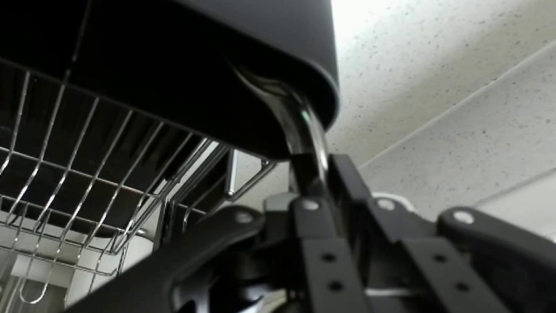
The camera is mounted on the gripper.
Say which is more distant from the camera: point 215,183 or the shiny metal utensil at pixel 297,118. The more distant is point 215,183.
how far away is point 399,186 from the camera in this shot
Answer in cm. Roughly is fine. Roughly 49 cm from the viewpoint.
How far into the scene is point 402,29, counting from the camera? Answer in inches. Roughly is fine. 15 in.
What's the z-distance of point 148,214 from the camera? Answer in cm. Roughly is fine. Its depth is about 47 cm.
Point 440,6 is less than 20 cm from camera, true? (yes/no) no
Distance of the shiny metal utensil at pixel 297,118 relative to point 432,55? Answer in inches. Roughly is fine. Close to 11 in.
